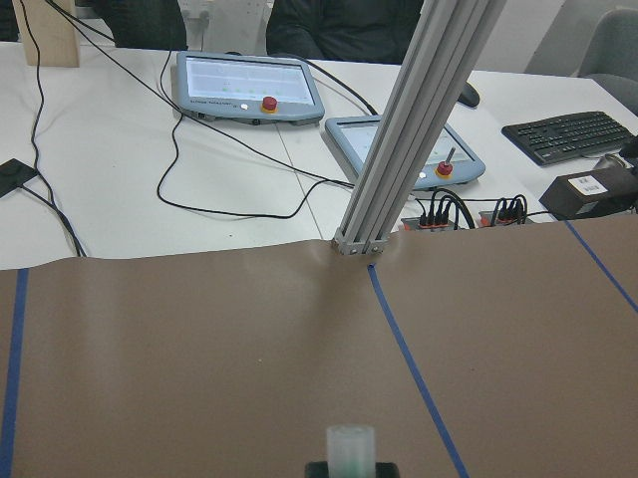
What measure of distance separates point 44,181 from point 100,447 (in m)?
0.485

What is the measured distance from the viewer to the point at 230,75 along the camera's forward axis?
3.260 ft

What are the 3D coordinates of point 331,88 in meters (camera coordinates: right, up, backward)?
(0.030, 0.367, -1.110)

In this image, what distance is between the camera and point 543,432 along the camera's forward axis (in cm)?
51.2

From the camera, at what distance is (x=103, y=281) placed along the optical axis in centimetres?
50.9

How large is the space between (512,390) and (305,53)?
1.150 m

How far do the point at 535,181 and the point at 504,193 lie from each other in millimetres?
118

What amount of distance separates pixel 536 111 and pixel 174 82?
3.158ft

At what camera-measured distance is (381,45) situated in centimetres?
140.4

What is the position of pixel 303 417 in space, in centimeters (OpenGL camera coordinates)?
(-1.5, -17.7, -46.2)

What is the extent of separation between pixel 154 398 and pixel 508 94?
4.120 ft

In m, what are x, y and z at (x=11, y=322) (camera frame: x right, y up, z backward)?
(-0.305, -0.081, -0.457)

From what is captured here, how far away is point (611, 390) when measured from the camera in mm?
572

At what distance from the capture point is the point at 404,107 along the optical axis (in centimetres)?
45.5

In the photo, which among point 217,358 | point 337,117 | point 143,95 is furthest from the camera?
point 337,117

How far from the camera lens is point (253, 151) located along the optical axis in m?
0.890

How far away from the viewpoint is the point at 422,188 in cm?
91.3

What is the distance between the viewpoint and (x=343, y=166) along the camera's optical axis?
0.914 meters

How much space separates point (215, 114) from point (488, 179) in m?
0.590

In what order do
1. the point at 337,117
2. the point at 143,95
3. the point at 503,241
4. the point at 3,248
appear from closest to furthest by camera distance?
1. the point at 3,248
2. the point at 503,241
3. the point at 143,95
4. the point at 337,117

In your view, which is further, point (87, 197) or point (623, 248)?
point (623, 248)

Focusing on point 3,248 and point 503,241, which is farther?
point 503,241

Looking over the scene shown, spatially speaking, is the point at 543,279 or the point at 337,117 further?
the point at 337,117
